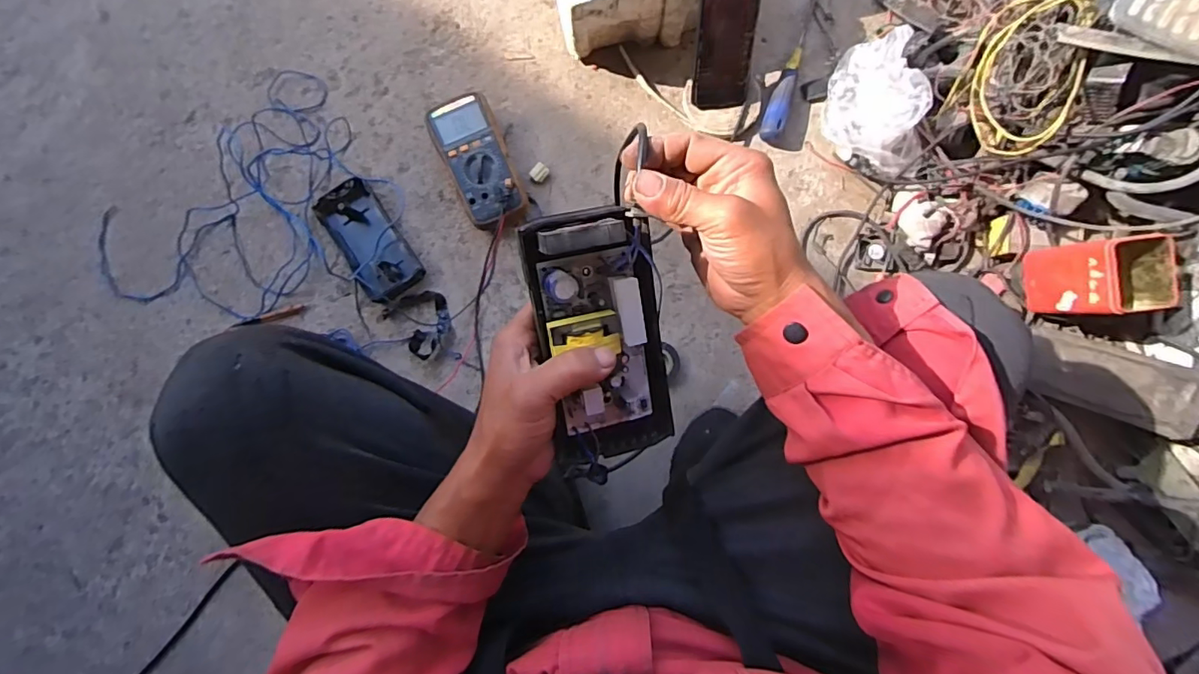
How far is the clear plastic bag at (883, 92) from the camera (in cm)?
73.5
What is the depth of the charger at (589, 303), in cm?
34.9
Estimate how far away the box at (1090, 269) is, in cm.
66.9
